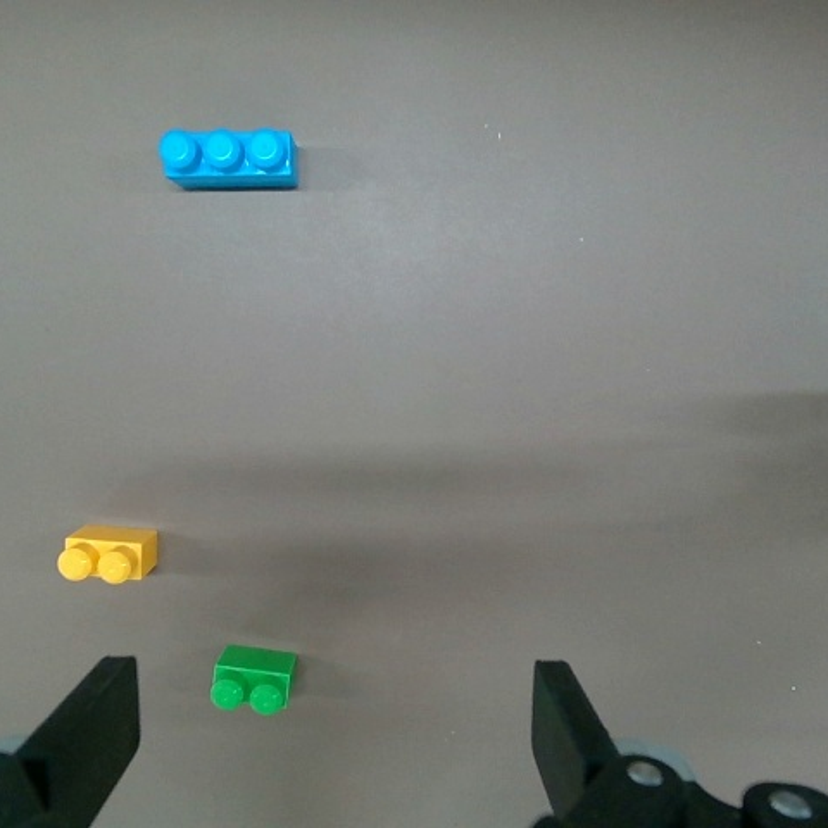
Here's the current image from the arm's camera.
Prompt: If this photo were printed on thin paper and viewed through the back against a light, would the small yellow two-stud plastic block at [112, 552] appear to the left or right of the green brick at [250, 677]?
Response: right

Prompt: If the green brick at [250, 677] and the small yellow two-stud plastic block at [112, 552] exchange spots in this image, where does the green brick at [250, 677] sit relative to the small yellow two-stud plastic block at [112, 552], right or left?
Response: left

